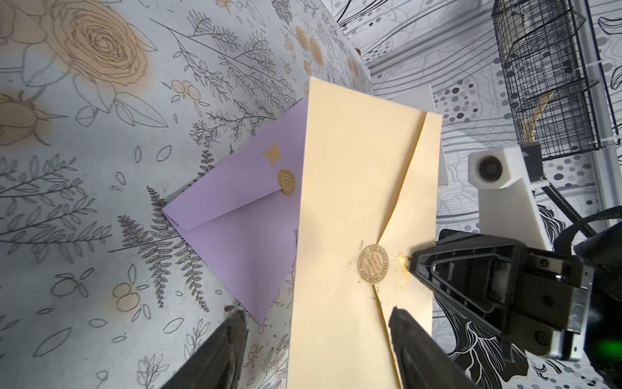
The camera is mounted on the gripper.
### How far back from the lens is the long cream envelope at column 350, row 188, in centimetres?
Maybe 15 centimetres.

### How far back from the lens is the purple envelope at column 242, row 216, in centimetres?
Maybe 17 centimetres.

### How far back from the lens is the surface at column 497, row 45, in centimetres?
Maybe 56 centimetres.

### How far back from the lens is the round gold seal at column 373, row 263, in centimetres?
Maybe 15 centimetres.

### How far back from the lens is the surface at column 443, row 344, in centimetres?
Maybe 66 centimetres.

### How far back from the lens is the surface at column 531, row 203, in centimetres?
Maybe 17 centimetres.

